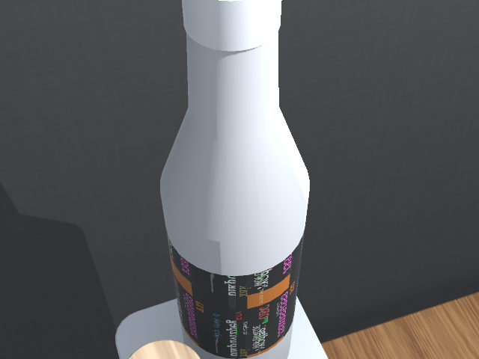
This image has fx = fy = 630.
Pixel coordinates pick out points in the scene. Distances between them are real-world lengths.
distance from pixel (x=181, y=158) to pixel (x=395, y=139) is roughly 243 millimeters
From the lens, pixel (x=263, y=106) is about 206 millimeters away.
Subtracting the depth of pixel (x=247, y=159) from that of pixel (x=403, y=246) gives 335 millimeters.
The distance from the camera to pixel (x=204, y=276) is 255 millimeters.
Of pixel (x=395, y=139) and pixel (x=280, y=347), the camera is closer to pixel (x=280, y=347).
